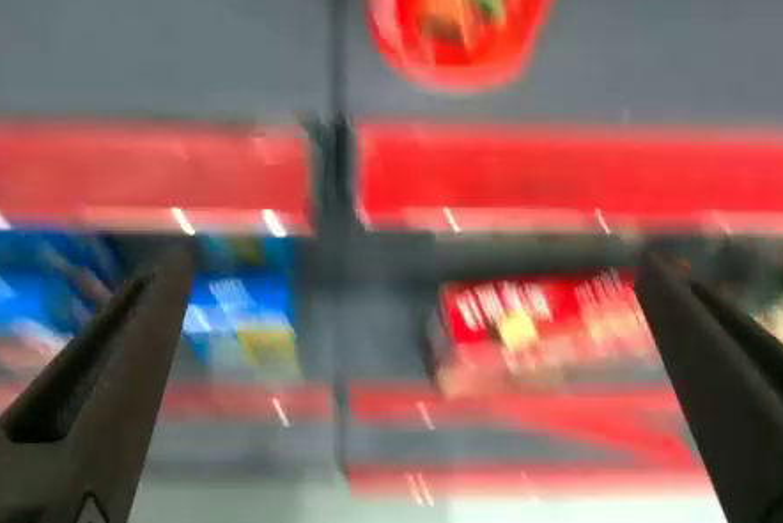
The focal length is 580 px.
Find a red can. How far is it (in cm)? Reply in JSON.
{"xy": [459, 11], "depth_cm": 19.1}
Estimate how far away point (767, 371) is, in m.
0.09
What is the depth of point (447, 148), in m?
0.22
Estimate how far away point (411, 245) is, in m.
0.62
